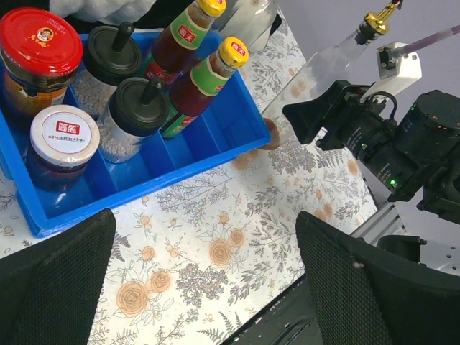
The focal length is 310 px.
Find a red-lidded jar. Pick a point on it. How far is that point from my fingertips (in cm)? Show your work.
Where the fingertips would meet: at (206, 214), depth ~ 14.9 cm
Red-lidded jar: at (40, 43), depth ~ 26.2 cm
Ahead = object depth - fingertip depth = 26.2 - 14.9 = 11.3 cm
Right of the fingertips ~ -14.4 cm
Down from the fingertips ~ -13.2 cm
Straight-line distance = sqrt(ahead**2 + right**2 + down**2) = sqrt(11.3**2 + (-14.4)**2 + (-13.2)**2) = 22.6 cm
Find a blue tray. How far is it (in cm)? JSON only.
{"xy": [228, 131], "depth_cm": 52.9}
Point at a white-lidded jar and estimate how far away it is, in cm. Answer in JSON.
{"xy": [64, 133], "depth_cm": 29.1}
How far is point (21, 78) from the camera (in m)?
0.27
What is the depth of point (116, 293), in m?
0.37
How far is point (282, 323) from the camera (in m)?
0.49
